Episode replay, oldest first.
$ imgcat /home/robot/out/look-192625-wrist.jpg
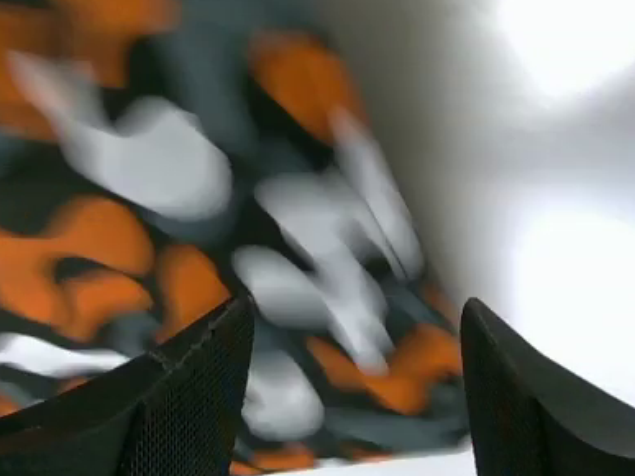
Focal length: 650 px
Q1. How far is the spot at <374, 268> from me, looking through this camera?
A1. about 21.4 centimeters

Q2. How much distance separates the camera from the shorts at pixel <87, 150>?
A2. about 21.6 centimeters

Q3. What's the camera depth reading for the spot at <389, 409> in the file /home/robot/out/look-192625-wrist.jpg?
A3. about 23.9 centimeters

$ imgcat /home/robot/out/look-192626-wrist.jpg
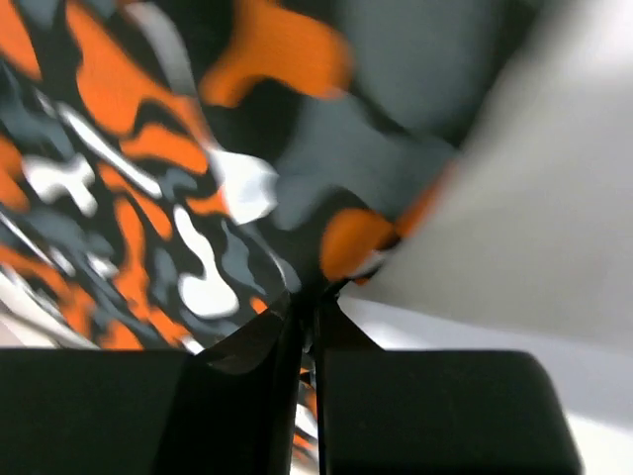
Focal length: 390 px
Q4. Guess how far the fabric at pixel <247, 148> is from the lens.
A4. about 12.1 centimeters

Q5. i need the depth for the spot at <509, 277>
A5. about 10.6 centimeters

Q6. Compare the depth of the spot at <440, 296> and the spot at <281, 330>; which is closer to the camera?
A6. the spot at <281, 330>

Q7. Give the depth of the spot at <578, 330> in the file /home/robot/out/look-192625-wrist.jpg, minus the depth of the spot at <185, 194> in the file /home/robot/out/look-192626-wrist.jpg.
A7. 5.3 centimeters

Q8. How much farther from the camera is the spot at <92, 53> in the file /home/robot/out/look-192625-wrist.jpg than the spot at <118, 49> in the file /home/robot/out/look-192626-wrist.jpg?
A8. 8.0 centimeters

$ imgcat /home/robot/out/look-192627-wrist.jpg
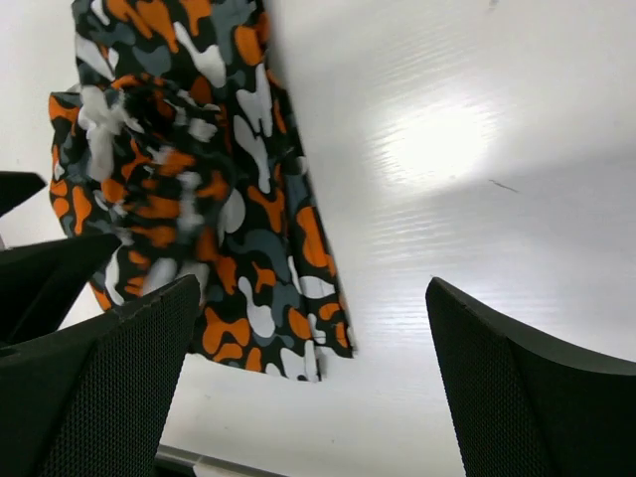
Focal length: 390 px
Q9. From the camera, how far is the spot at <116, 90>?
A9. about 27.2 centimeters

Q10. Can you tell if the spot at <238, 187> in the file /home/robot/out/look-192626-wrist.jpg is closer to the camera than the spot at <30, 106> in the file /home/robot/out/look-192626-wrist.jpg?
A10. yes

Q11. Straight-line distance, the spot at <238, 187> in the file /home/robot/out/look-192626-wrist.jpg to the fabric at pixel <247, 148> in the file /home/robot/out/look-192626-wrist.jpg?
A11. about 1.6 centimeters

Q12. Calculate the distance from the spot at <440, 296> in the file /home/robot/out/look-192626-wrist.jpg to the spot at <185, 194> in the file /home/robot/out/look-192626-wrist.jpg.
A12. about 10.1 centimeters

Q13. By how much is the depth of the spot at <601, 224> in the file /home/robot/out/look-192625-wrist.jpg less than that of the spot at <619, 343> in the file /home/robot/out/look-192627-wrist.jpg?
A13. 2.8 centimeters

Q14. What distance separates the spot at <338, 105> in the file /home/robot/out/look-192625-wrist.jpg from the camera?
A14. about 19.6 centimeters

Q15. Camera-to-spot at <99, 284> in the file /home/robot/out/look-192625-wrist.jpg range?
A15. about 23.4 centimeters

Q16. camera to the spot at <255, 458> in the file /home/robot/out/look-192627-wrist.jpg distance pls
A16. about 40.9 centimeters

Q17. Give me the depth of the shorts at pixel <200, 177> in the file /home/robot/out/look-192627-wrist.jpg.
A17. about 27.6 centimeters

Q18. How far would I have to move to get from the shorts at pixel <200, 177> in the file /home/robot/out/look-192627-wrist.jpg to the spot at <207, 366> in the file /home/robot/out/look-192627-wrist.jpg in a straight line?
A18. about 22.6 centimeters

